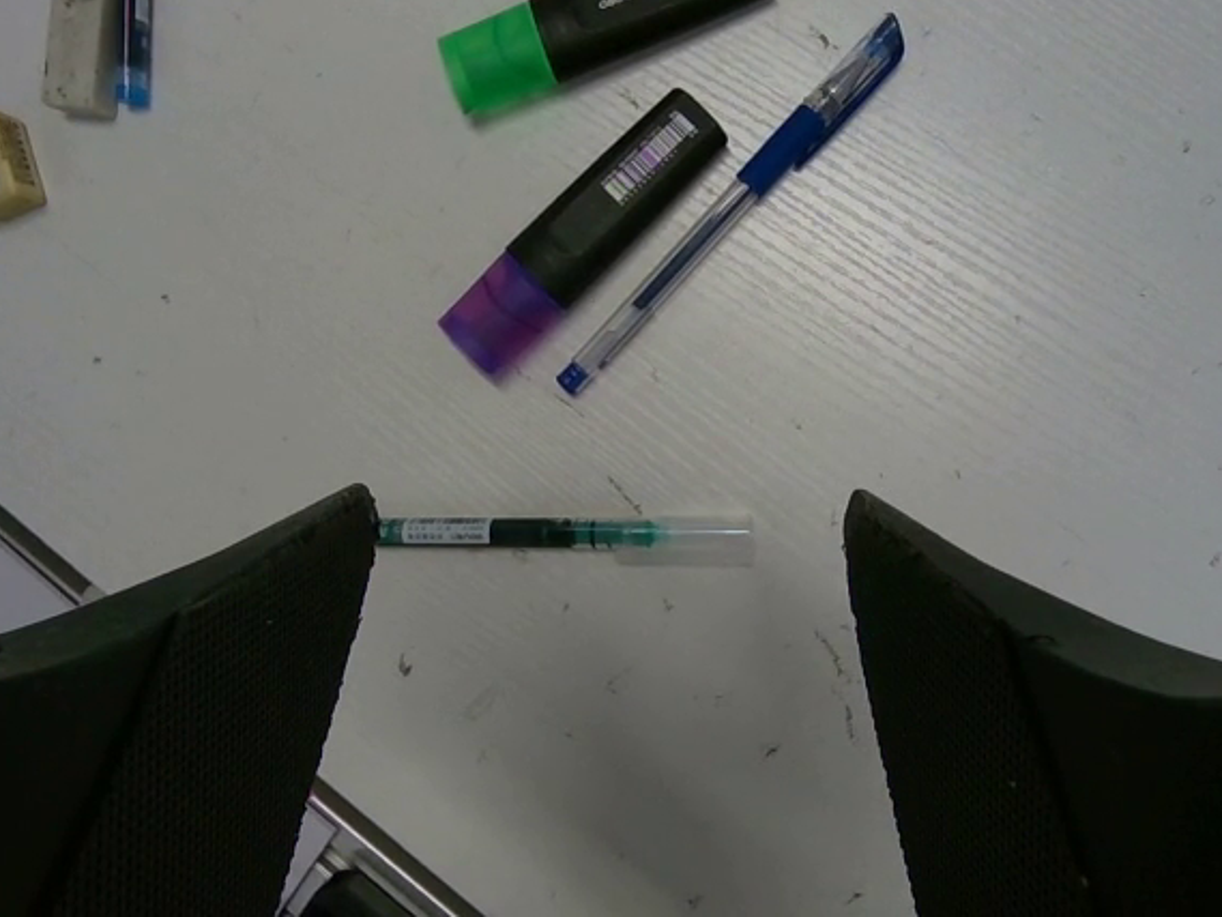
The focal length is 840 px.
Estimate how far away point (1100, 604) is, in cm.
24.6
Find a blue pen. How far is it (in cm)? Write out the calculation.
Position in the image: (879, 52)
Edges: (567, 391), (898, 30)
Size in the image = √((898 - 567)² + (391 - 30)²) = 490 px
Physical size ≈ 14.7 cm
Depth = focal length × physical size / size in the image = 840 × 14.7 / 490 = 25.2 cm
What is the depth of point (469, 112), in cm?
27.6
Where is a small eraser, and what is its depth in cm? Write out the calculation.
Position in the image: (80, 37)
Edges: (48, 33), (117, 33)
Size in the image = 117 - 48 = 69 px
Physical size ≈ 2.4 cm
Depth = focal length × physical size / size in the image = 840 × 2.4 / 69 = 29.2 cm
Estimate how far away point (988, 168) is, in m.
0.250
